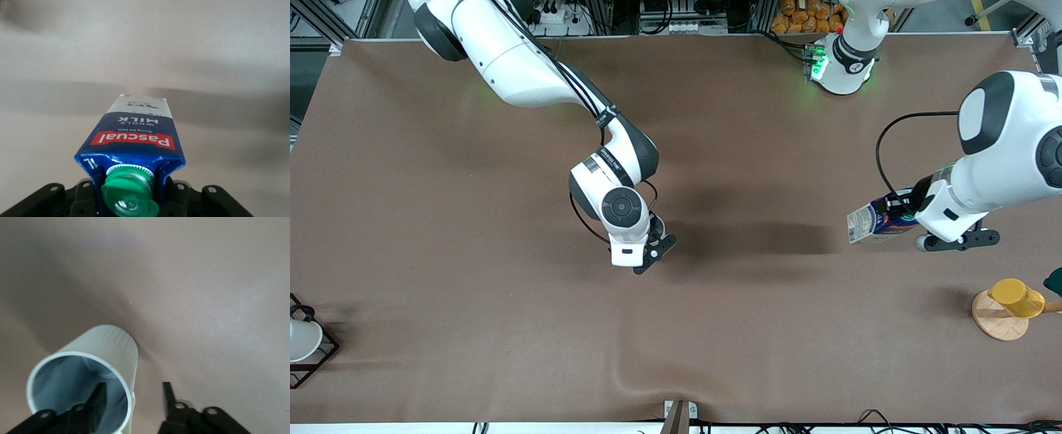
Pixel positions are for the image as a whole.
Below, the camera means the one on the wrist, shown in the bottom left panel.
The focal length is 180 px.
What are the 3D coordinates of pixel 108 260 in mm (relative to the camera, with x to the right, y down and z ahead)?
(-43, -76, 201)

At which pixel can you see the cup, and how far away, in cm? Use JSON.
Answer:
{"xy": [97, 357], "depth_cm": 13.4}

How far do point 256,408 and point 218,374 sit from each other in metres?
0.078

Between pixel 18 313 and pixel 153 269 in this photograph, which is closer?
pixel 153 269

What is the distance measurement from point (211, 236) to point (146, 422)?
262 millimetres

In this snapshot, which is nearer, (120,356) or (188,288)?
(120,356)

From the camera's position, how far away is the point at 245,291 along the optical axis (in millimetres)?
205

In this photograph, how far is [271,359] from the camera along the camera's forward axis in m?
0.225

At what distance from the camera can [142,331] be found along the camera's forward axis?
22.3 cm

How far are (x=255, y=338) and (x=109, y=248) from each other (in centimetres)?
20.8

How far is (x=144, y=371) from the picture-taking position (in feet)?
0.780

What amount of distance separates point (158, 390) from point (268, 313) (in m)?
0.172

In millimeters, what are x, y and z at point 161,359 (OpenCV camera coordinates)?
(20, 44, 232)

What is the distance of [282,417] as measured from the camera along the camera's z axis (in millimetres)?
245

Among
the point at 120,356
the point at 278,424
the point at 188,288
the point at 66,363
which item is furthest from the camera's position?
the point at 278,424

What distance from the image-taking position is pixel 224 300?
209mm

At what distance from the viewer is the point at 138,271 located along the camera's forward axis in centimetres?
20.3

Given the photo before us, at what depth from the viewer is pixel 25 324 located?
22.5cm
